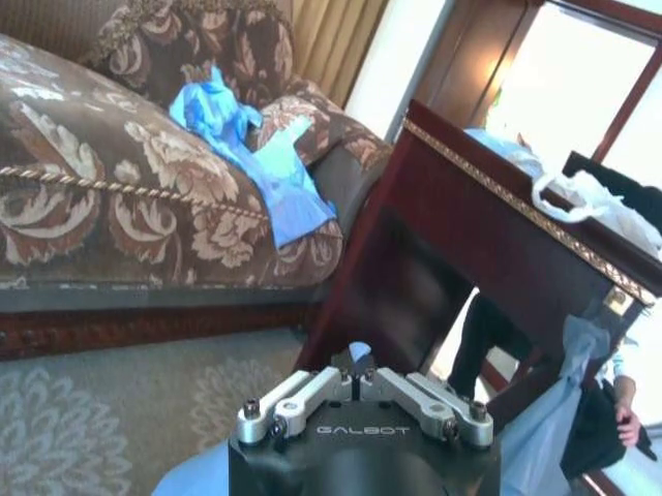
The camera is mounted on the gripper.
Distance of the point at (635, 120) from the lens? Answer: 97.3 inches
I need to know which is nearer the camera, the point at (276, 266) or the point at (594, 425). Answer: the point at (276, 266)
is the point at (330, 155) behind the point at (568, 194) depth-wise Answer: yes
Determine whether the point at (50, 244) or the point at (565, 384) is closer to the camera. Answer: the point at (565, 384)
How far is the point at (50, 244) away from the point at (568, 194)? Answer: 34.6 inches
